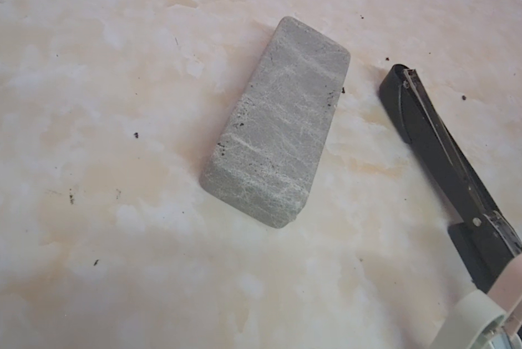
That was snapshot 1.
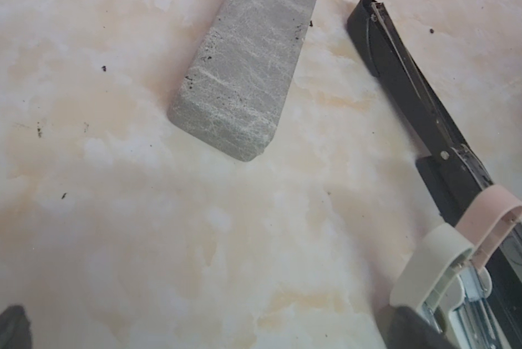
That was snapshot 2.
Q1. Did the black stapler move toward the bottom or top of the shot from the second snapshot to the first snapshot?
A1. Bottom.

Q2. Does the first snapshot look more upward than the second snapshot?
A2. Yes.

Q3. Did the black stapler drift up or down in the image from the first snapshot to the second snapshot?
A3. Up.

